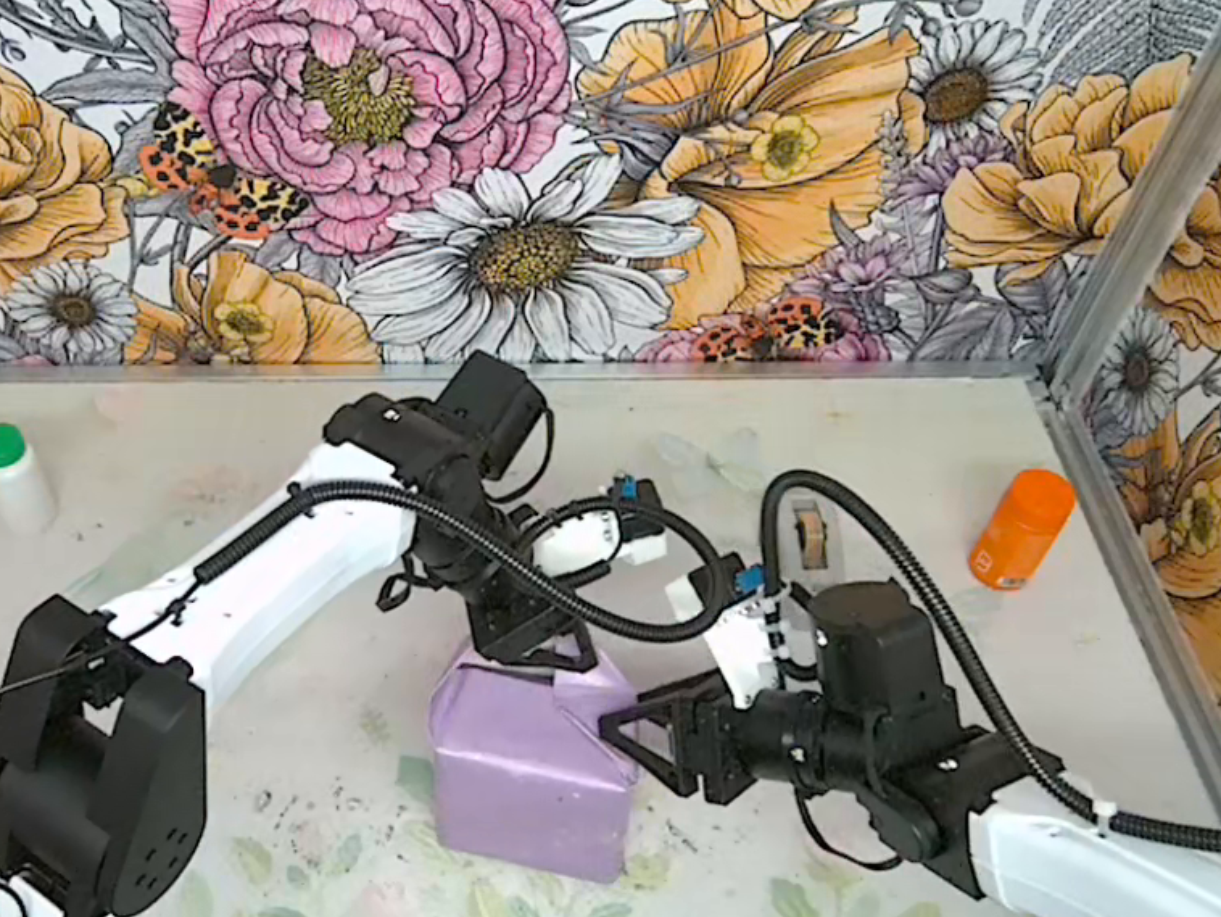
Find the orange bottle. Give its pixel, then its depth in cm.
(1026, 519), 102.0 cm
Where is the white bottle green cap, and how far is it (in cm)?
(10, 469), 105.7 cm
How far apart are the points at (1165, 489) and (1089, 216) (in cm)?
26.4
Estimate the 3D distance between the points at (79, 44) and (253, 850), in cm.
66.7
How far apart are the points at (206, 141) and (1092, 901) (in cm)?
87.9
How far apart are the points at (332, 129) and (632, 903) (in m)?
0.687
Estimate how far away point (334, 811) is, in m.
0.941
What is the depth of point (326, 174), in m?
1.114
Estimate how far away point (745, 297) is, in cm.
122.3
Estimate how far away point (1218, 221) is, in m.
1.056
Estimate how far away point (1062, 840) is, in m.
0.578
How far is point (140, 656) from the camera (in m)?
0.542
